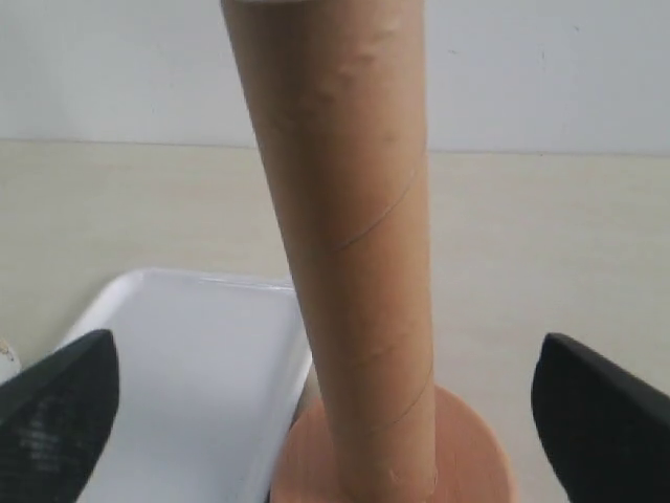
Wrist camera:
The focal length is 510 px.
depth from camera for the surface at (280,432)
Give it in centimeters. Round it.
32
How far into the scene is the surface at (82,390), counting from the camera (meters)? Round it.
0.10
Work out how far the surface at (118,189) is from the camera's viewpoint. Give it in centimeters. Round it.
60
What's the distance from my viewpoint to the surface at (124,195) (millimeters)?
585
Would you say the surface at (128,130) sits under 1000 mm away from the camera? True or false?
true
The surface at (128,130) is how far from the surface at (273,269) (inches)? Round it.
13
